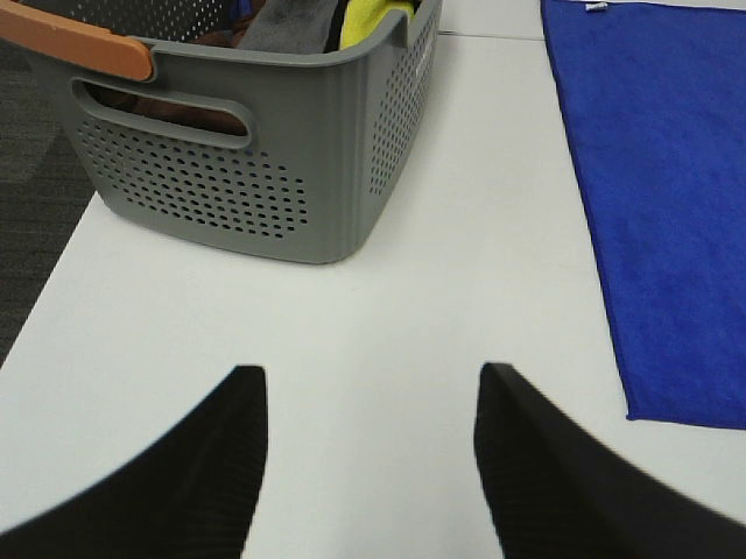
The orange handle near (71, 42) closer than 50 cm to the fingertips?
yes
